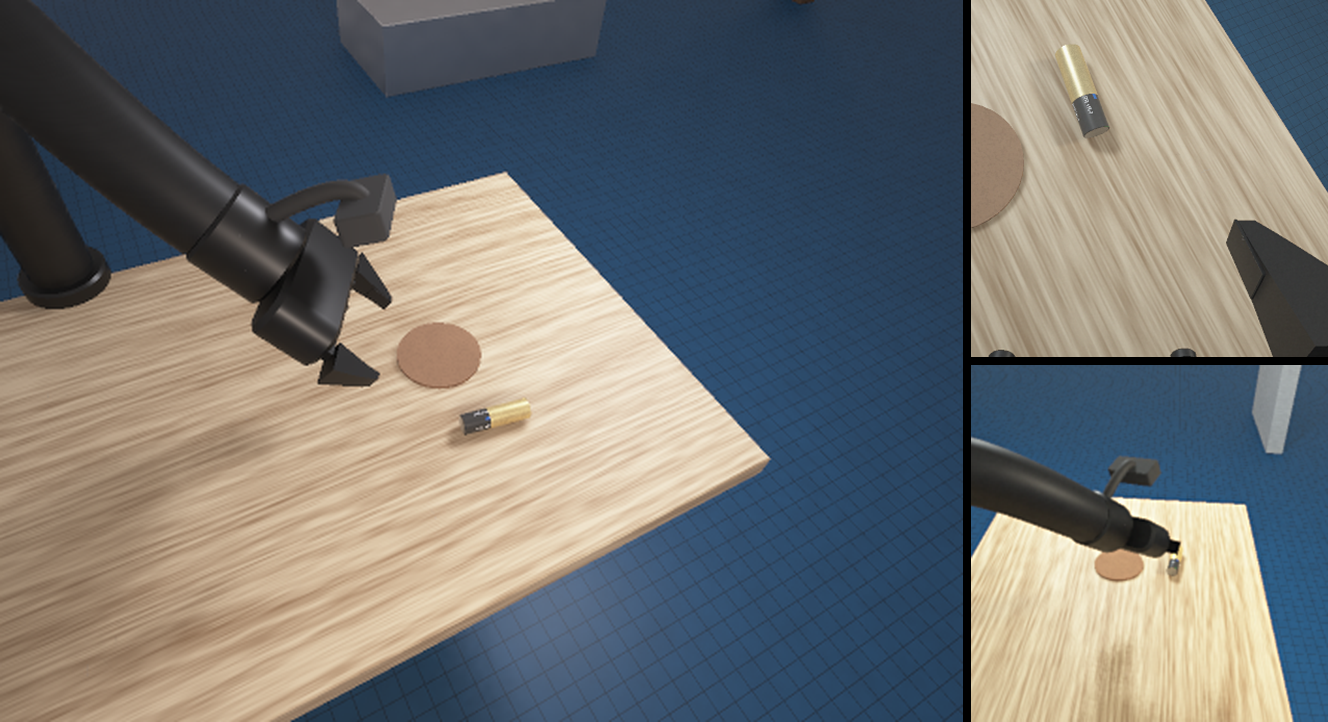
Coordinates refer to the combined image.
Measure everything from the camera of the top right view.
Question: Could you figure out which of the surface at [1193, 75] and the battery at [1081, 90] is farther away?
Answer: the surface at [1193, 75]

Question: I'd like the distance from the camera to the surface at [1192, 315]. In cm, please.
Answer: about 23.1 centimetres

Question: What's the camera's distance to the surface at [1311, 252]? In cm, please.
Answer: about 27.3 centimetres

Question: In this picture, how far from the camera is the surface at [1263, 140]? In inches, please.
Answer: about 11.0 inches

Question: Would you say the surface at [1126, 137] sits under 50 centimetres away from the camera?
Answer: yes

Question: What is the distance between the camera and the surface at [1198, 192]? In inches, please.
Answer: about 9.9 inches

